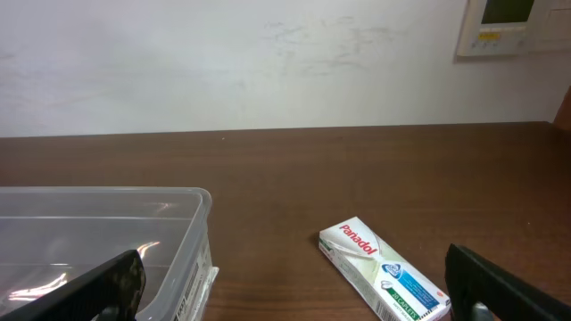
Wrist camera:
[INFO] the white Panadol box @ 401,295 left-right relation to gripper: right
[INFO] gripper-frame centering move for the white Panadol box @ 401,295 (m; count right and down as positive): [0.097, 0.129]
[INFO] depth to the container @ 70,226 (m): 0.292
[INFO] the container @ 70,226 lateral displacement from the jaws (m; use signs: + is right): -0.218
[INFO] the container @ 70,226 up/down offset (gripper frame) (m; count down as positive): 0.113
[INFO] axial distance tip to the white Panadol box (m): 0.098
